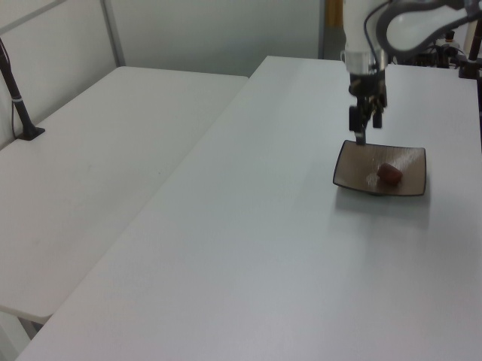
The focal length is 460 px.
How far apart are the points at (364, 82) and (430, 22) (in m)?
0.205
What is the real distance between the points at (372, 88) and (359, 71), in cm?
4.9
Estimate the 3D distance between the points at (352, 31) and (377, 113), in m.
0.239
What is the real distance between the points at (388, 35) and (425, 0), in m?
0.118
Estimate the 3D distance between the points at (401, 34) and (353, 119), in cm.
23.2
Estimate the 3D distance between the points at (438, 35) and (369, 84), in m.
0.191
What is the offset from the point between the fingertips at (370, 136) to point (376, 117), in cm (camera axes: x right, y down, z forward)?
2.0, -4.7, 1.3
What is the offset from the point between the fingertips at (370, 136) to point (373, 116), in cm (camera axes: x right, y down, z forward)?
1.4, -4.9, 1.7
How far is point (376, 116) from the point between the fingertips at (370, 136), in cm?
5.5
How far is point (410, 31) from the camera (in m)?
0.819
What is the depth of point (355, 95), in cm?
102.5
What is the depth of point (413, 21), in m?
0.814
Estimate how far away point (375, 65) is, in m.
0.965
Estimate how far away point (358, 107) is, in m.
1.002
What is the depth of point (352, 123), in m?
1.026
